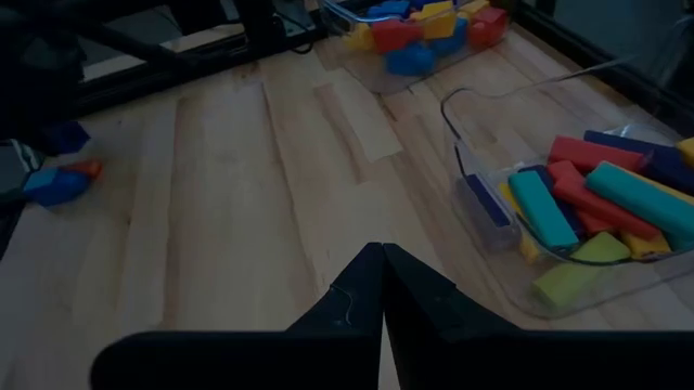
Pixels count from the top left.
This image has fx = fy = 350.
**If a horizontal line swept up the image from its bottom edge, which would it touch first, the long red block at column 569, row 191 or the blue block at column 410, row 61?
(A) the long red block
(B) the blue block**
(A) the long red block

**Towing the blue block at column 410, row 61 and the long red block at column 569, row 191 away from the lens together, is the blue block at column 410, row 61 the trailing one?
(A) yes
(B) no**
(B) no

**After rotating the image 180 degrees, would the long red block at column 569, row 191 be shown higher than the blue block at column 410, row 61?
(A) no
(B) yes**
(B) yes

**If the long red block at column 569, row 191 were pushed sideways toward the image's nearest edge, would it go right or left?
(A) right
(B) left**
(A) right

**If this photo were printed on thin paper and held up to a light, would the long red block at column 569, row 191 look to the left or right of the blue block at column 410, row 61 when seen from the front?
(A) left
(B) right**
(B) right

